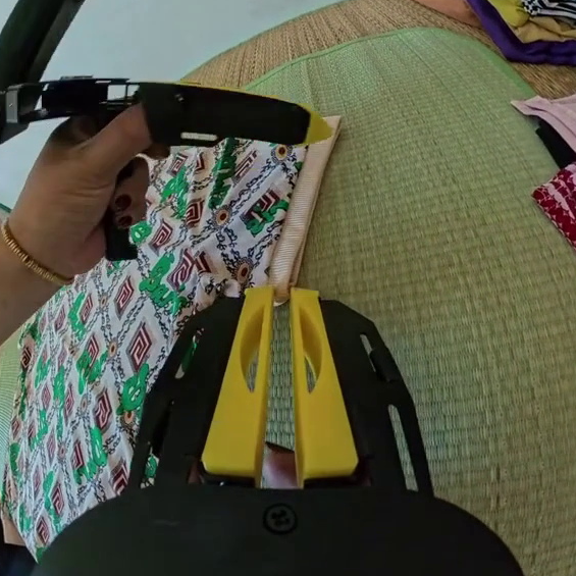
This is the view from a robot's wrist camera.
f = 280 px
If I'm looking through this camera, how far away is the spot at pixel (60, 330)? No need to be exact. Answer in a sentence. -> The camera depth at the spot at pixel (60, 330) is 15 inches.
If I'm looking through this camera, how far away is the spot at pixel (388, 77)? No need to be exact. Answer in a sentence. -> The camera depth at the spot at pixel (388, 77) is 10 inches.
If I'm looking through this camera, how far away is the spot at pixel (48, 376)? No need to be exact. Answer in a sentence. -> The camera depth at the spot at pixel (48, 376) is 14 inches.
